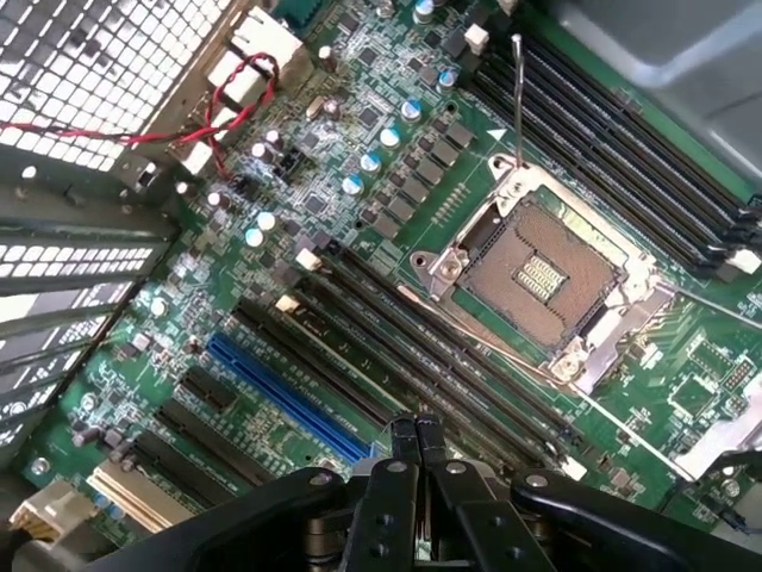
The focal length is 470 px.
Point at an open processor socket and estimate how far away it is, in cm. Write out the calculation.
Position in the image: (542, 275)
Edges: (470, 219), (620, 340)
Apparent span = √((620 − 470)² + (340 − 219)²) = 193 px
Real span ≈ 8.4 cm
Distance from the camera = focal length × real span ÷ apparent span = 470 × 8.4 ÷ 193 = 20.5 cm
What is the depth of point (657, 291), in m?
0.200
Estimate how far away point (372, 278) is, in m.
0.210
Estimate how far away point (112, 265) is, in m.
0.181
